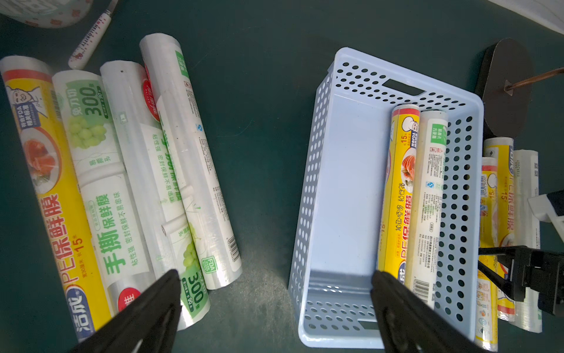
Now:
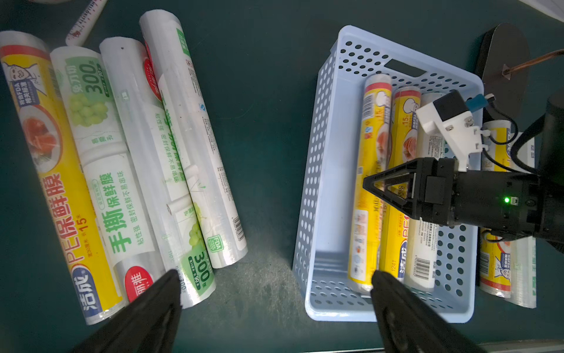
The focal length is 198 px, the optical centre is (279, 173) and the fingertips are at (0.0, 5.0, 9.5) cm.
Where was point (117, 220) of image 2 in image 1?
[111, 241]
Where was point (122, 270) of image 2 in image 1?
[115, 291]
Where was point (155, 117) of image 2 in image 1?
[152, 138]
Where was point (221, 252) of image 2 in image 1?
[216, 273]
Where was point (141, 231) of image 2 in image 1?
[136, 252]
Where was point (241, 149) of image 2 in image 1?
[238, 168]
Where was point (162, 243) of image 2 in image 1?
[156, 264]
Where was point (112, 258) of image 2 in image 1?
[107, 279]
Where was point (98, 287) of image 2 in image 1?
[92, 308]
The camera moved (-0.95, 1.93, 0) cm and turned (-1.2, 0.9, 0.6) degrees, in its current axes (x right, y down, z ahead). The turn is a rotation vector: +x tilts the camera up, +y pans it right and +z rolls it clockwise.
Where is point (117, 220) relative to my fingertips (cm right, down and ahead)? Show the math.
Same point in image 1: (111, 241)
Lens distortion: small, but non-square pixels can throw off triangulation
Depth by eye ~ 20.9 cm
Right of the camera ~ -17.3 cm
Down from the camera ~ 4.7 cm
Offset = (right, down, depth) - fingertips = (-17.3, 4.7, 20.9) - (0.0, 5.0, 9.5) = (-17.3, -0.3, 11.4) cm
Would closing now pinch that exact spot? no
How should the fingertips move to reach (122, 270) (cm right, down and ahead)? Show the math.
Same point in image 1: (115, 291)
Lens distortion: small
Corrected for the turn = (115, 291) rotated by (1.2, -0.9, -0.6) degrees = (113, 289)
Parallax in y = 289 - 270 = 19 px
Pixels from centre = 289 - 173 = 116 px
Depth = (focal length * move down - pixels from centre * move ahead) / parallax = (198 * 1.93 - 116 * 0) / 19 = (382.14 - 0) / 19 = 382.14 / 19 = 20.1 cm
Right of the camera ~ -16.1 cm
Down from the camera ~ 9.3 cm
Offset = (right, down, depth) - fingertips = (-16.1, 9.3, 20.1) - (0.0, 5.0, 9.5) = (-16.1, 4.3, 10.6) cm
Would closing now pinch that exact spot? no
